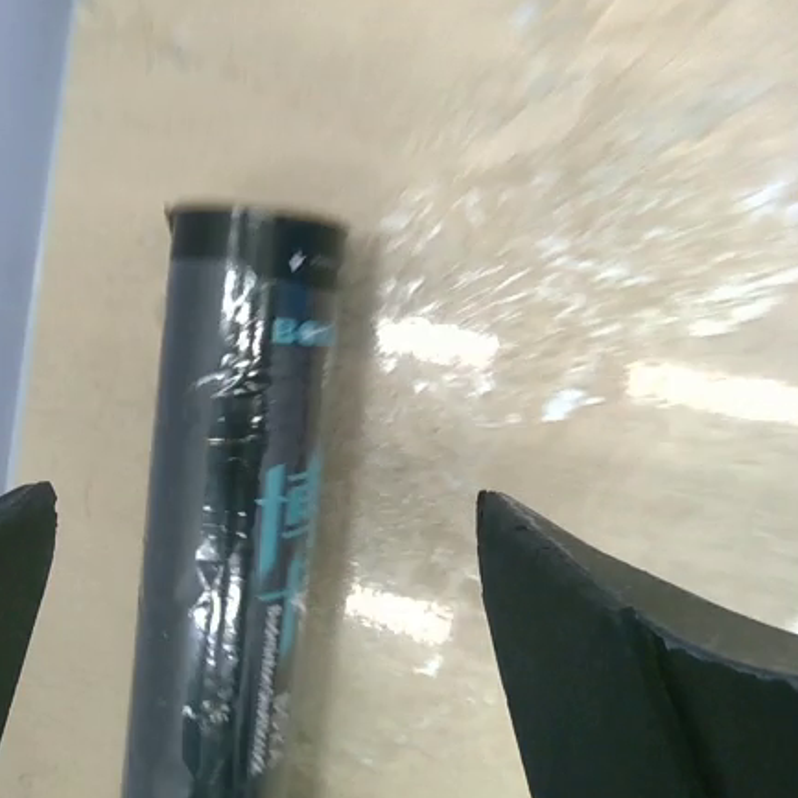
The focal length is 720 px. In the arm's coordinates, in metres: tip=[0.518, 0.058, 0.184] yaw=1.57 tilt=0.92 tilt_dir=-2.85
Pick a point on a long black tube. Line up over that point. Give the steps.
Long black tube: pixel (246, 522)
Spot straight below the gripper: (410, 452)
Error right in the picture ≈ -0.044 m
Error up in the picture ≈ -0.021 m
Picture right, in the arm's axes = (cos(yaw), sin(yaw)) = (cos(1.57), sin(1.57)) = (0.001, 1.000)
Picture up, in the arm's axes = (-sin(yaw), cos(yaw)) = (-1.000, 0.001)
Move = error right * picture right + error up * picture up = -0.044 * (0.001, 1.000) + (-0.021) * (-1.000, 0.001) = (0.021, -0.044) m
Goal = tip + move = (0.518, 0.058) + (0.021, -0.044) = (0.539, 0.014) m
Length of the move = sqrt(0.021^2 + (-0.044)^2) = 0.049 m
Lined up already (within 0.02 m)? 0.049 >= 0.02, so no
